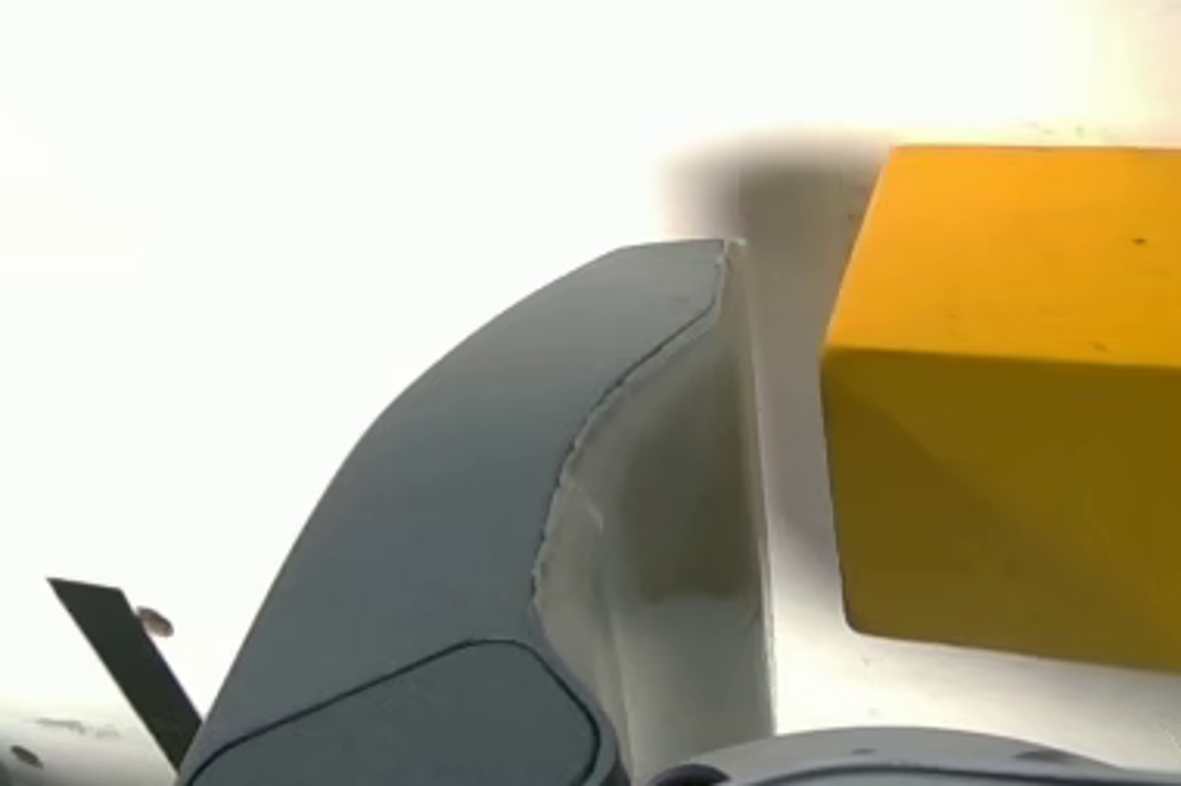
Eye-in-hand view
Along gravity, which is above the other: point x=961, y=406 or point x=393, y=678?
point x=393, y=678
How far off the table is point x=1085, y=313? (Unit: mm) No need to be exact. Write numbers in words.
thirty-seven millimetres
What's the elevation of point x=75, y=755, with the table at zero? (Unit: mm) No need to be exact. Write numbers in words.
zero millimetres
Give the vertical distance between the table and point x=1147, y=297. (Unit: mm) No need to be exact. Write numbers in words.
thirty-four millimetres
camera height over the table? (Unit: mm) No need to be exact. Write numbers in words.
one hundred twenty-eight millimetres
